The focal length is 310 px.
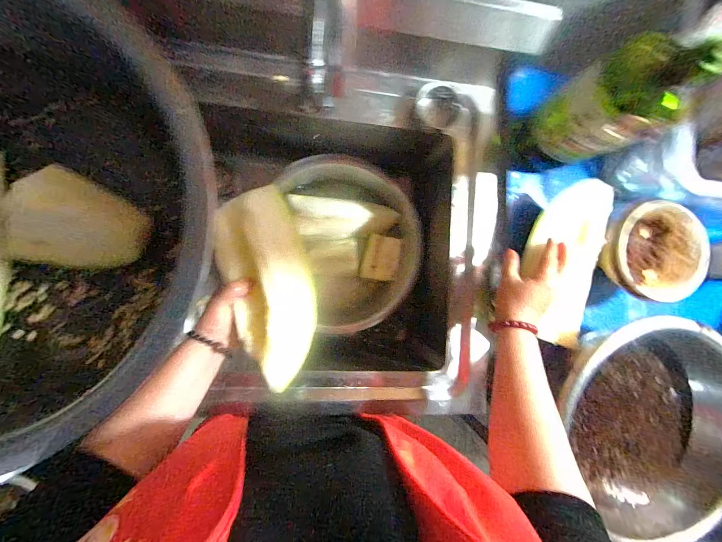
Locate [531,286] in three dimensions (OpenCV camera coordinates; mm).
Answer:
(227, 20, 415)

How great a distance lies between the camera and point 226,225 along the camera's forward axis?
1.377 ft

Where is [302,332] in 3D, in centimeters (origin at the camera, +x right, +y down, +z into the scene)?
(-7.4, 7.8, 39.8)

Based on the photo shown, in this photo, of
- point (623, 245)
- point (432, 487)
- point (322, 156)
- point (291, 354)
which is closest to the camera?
point (432, 487)

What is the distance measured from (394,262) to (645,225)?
43.8cm

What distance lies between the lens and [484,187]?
0.531 metres

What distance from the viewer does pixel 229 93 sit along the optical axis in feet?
1.593

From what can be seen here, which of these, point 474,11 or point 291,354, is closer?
point 291,354

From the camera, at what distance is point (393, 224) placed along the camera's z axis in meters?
0.695

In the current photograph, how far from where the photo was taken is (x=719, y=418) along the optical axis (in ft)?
1.613

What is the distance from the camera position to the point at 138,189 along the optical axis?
43.9cm

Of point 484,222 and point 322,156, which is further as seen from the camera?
point 322,156

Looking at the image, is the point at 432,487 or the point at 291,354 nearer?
the point at 432,487

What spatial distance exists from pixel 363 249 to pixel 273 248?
1.047 ft

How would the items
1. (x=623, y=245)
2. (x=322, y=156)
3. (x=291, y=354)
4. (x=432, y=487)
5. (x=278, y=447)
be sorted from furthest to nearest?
(x=322, y=156), (x=623, y=245), (x=291, y=354), (x=278, y=447), (x=432, y=487)

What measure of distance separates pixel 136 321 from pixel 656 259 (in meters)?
0.800

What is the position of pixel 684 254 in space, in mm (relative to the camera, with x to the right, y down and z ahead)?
(508, -26, 490)

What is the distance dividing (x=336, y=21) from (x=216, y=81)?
20.0cm

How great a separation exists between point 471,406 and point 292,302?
0.337m

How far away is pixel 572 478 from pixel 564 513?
0.116ft

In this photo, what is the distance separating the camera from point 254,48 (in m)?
0.475

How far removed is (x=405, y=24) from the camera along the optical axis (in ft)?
1.580

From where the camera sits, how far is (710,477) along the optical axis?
0.495 m
